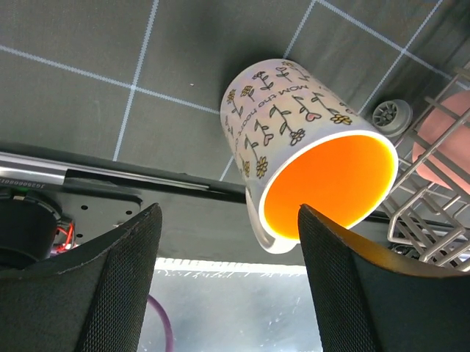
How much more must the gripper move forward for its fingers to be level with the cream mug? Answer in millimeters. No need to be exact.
About 19 millimetres.
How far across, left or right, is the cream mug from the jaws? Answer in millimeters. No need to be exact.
Right: 36 millimetres.
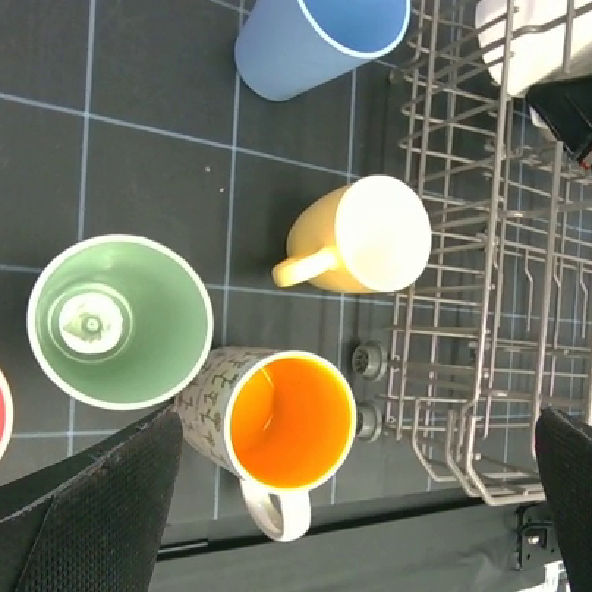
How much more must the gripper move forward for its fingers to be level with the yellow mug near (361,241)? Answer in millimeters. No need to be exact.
About 223 millimetres.
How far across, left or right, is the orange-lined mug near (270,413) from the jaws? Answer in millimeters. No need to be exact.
Left: 74 millimetres.
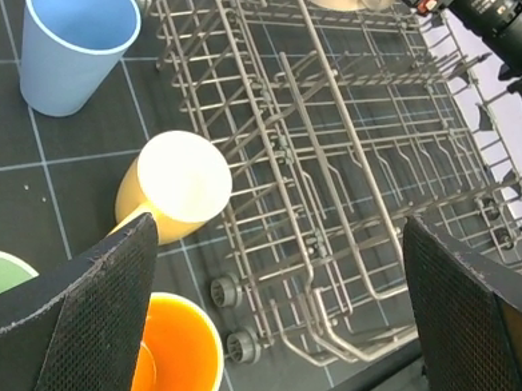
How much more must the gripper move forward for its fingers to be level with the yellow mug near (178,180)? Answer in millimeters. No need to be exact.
About 174 millimetres.
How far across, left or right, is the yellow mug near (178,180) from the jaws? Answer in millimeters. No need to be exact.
Left: 85 millimetres.
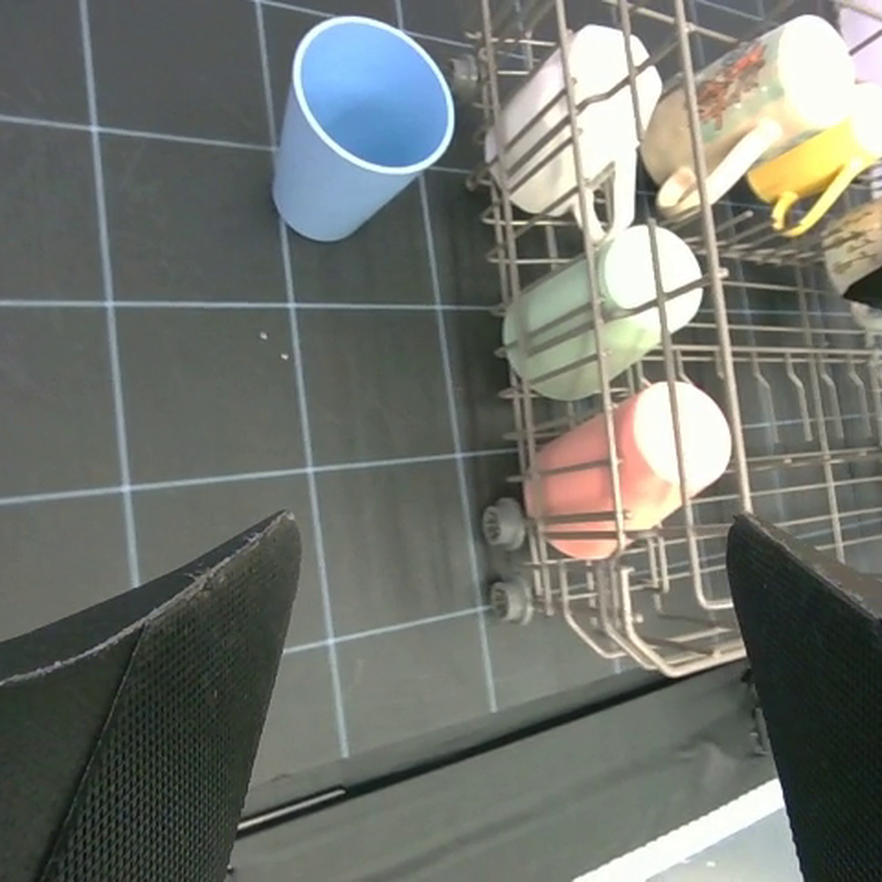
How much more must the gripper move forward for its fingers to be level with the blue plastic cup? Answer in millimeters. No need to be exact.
About 356 millimetres.
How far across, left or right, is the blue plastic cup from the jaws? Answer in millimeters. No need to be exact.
Left: 90 millimetres.
